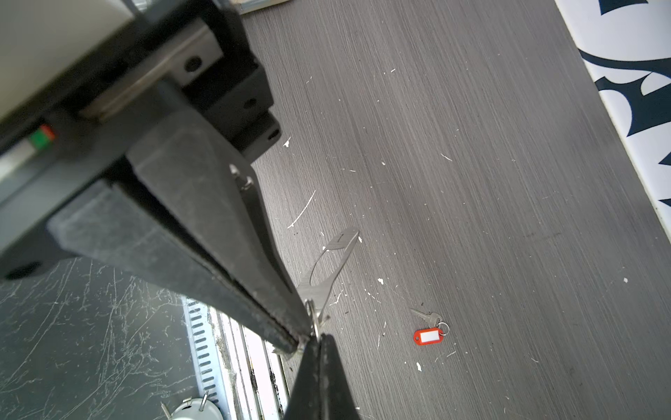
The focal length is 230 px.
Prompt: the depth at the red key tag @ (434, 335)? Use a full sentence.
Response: In camera coordinates, the red key tag @ (434, 335) has a depth of 15.0 in.

